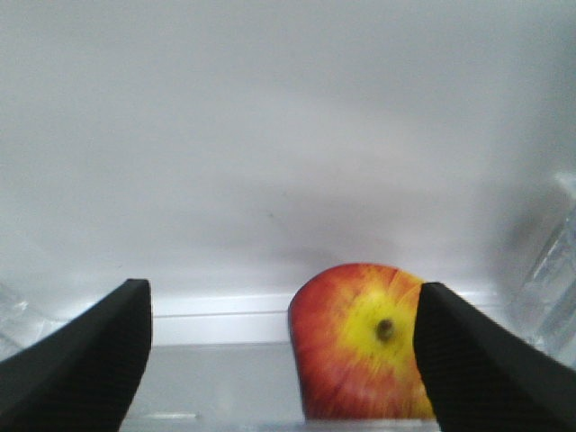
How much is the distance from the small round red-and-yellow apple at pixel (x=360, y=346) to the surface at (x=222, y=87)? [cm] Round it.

11 centimeters.

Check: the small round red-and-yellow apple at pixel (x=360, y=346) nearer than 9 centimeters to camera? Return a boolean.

False

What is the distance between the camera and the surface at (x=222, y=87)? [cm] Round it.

17 centimeters.

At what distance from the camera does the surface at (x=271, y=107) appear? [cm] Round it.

17 centimeters.

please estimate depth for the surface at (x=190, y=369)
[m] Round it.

0.24 meters.

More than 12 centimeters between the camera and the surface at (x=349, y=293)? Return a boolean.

True

